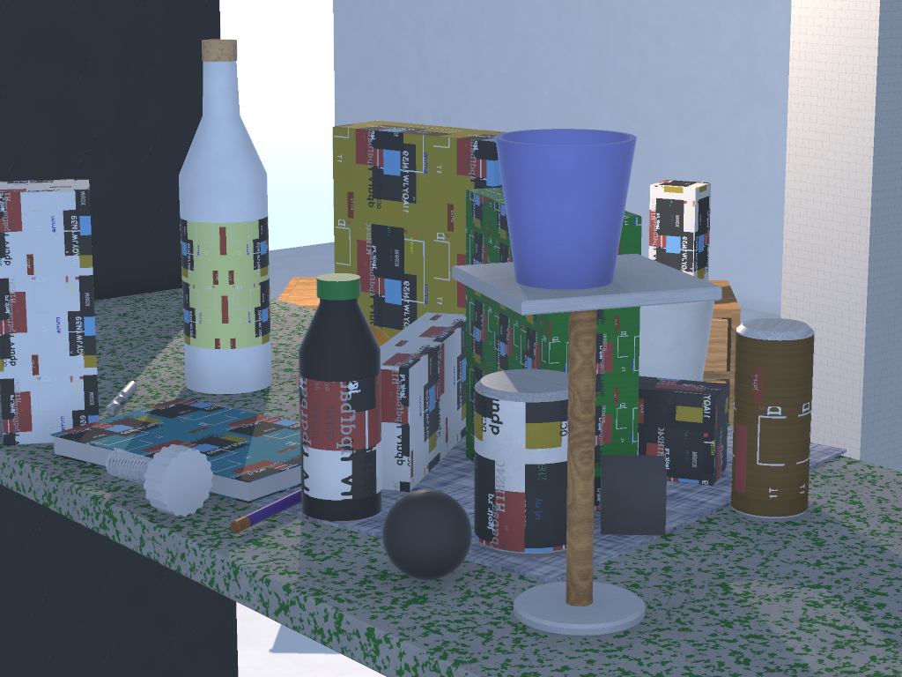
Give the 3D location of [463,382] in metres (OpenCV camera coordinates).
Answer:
(0.010, 0.034, 1.568)

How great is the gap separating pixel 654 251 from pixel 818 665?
2.217 m

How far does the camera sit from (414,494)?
1.249 metres

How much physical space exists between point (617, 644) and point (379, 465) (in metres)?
0.287

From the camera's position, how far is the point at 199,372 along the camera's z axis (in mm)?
1728

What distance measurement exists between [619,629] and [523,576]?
11.3cm

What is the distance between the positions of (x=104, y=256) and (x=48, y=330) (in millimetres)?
578

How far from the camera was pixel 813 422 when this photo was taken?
3098 mm

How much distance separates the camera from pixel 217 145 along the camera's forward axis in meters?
1.690

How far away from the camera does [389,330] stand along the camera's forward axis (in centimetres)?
173.3

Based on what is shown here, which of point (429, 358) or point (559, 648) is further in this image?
point (429, 358)

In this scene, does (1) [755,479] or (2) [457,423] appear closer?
(1) [755,479]

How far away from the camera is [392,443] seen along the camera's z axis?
1.429m

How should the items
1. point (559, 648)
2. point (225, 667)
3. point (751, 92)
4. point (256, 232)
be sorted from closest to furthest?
point (559, 648) → point (256, 232) → point (225, 667) → point (751, 92)

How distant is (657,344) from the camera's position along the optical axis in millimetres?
1531

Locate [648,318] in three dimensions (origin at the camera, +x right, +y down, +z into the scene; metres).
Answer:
(0.152, -0.015, 1.526)

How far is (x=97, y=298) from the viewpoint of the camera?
2.125m
